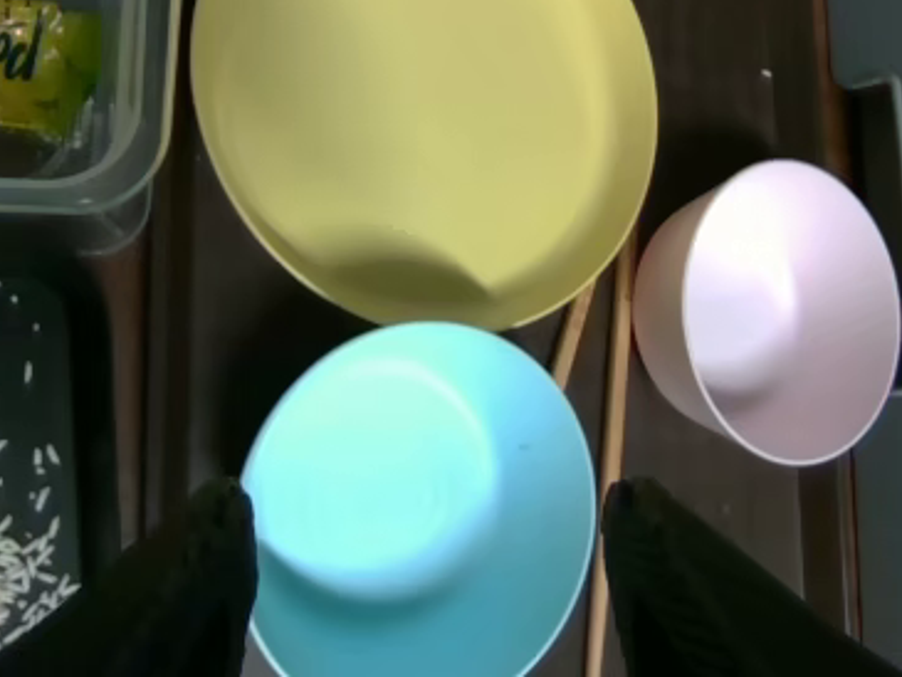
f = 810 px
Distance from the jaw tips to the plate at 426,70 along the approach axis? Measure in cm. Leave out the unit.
23.5
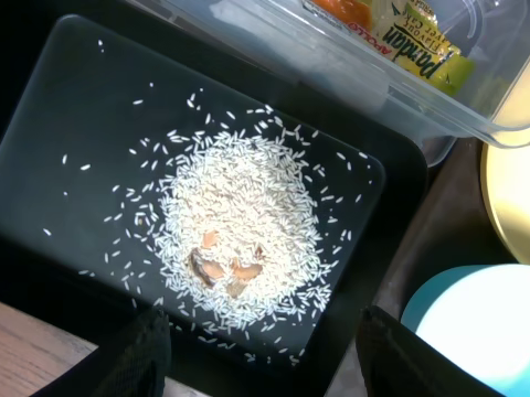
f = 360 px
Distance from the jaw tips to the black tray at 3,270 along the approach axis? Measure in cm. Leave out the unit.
11.7
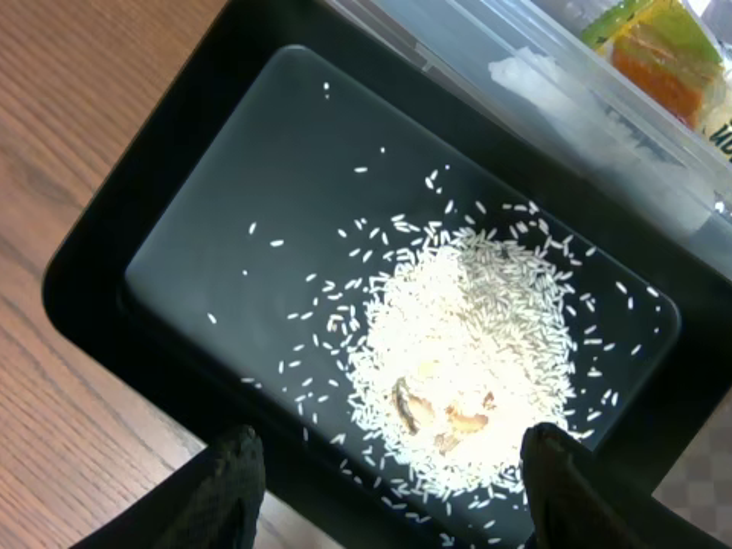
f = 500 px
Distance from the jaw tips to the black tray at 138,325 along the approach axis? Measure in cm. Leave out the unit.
14.9
